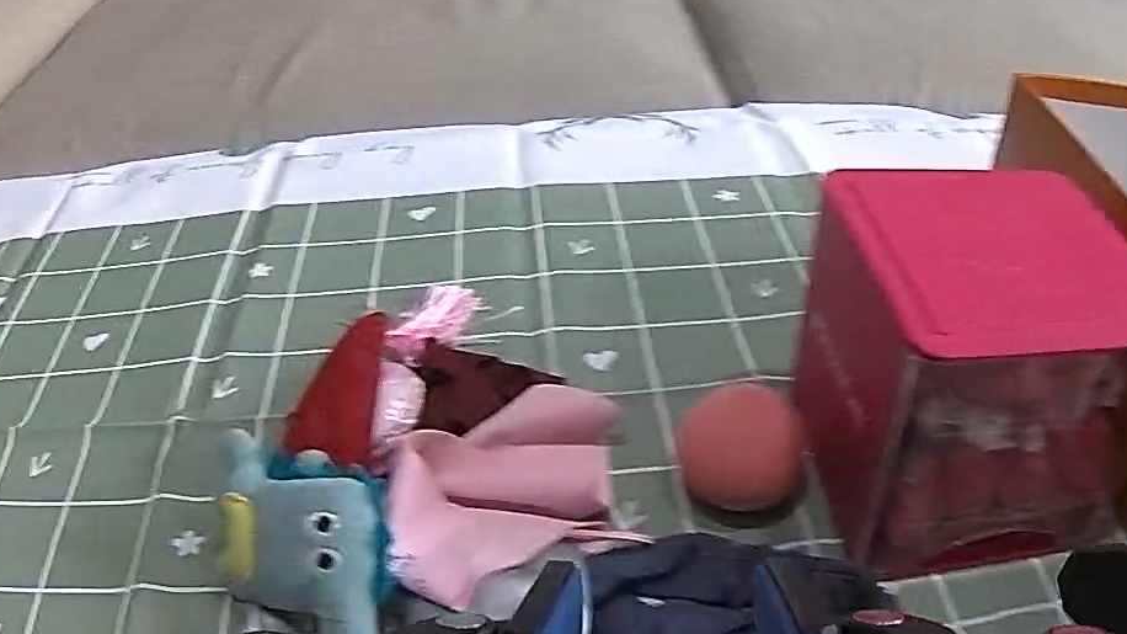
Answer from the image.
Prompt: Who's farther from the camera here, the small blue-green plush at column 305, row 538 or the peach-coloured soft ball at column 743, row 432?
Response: The peach-coloured soft ball

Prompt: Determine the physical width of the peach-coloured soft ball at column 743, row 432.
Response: About 5 centimeters

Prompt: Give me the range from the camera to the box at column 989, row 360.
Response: About 27 centimeters

